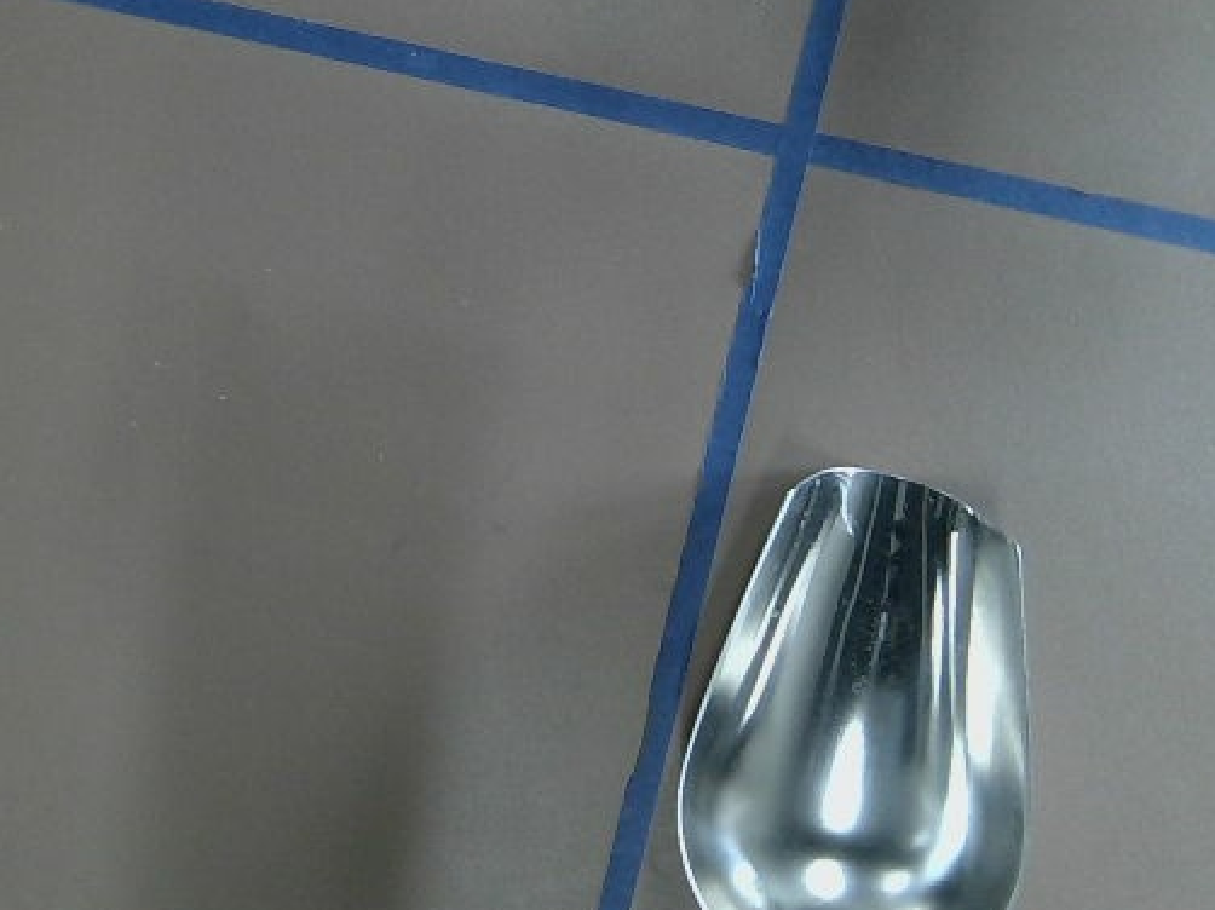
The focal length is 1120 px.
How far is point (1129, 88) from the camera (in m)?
0.346
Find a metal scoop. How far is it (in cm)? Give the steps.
Location: (855, 761)
Edges: (688, 743), (1027, 743)
Size in the image = 1027 − 688 = 339 px
True size ≈ 10.0 cm
Distance = focal length × true size / size in the image = 1120 × 10.0 / 339 = 33.0 cm
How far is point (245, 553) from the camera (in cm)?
35.7
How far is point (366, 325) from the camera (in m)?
0.355
